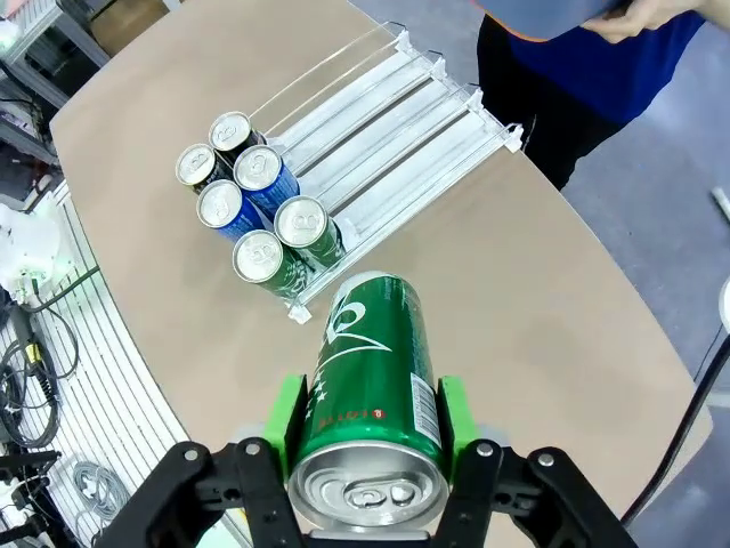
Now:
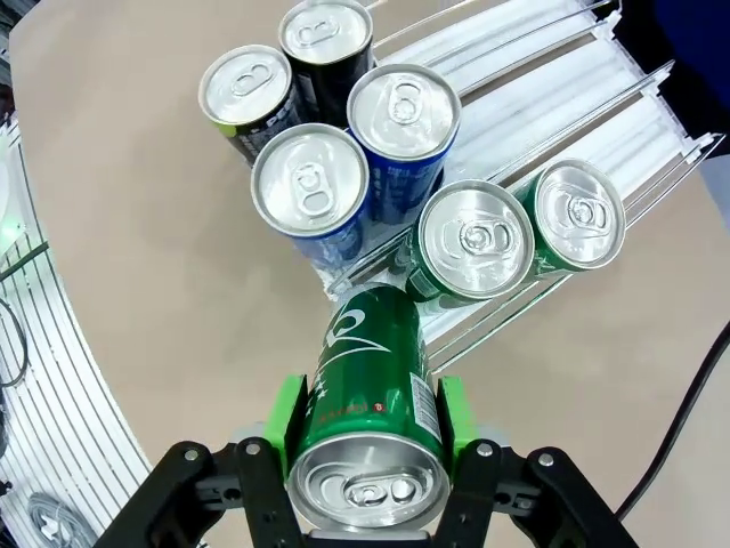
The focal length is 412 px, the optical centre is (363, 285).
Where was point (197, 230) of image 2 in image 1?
[188, 245]
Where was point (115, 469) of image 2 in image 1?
[145, 433]
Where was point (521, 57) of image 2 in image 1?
[373, 110]
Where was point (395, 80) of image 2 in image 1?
[253, 154]
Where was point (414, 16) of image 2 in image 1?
[306, 97]
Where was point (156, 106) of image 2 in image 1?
[160, 175]
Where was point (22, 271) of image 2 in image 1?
[72, 293]
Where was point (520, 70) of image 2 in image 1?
[373, 119]
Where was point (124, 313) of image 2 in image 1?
[148, 299]
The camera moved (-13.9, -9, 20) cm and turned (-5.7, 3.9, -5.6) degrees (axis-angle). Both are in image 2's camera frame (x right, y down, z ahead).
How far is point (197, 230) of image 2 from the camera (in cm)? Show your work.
Same point in image 1: (188, 245)
Lens distortion: too large to triangulate
Depth ≈ 32.1 cm
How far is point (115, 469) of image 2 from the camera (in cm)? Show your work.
Same point in image 1: (145, 433)
Lens distortion: too large to triangulate
Depth ≈ 44.5 cm
